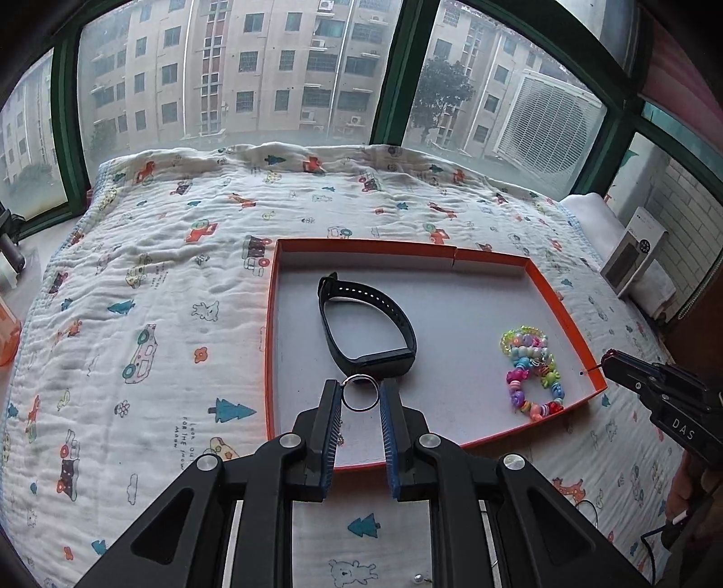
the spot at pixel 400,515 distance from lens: 13.7 centimetres.
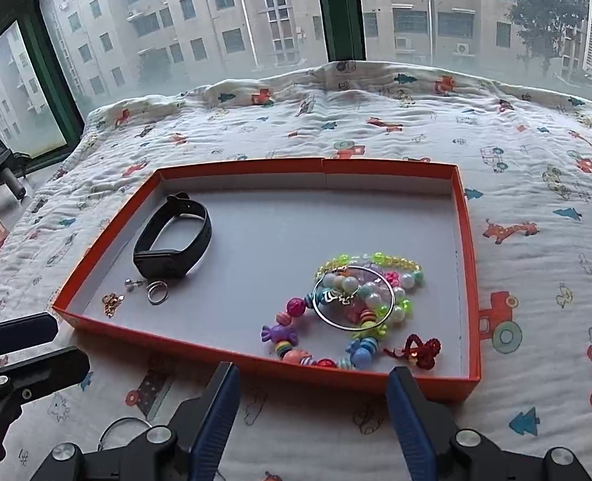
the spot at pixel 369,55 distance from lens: 46.2 centimetres.
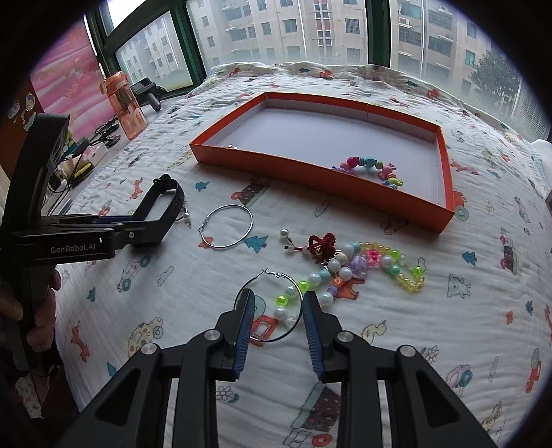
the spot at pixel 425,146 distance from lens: 22.2 centimetres.
